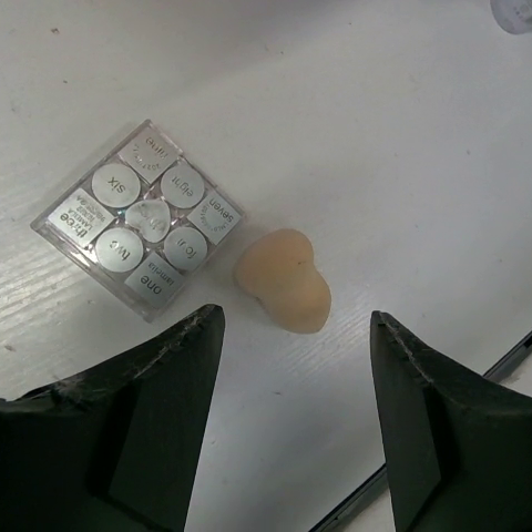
The real-world width of the square palette located at 140,216 is close to 6 centimetres.
The straight-line distance between the table located at 456,222 and the square palette located at 140,216 is 20 centimetres.
The table located at 456,222 is at a depth of 29 centimetres.
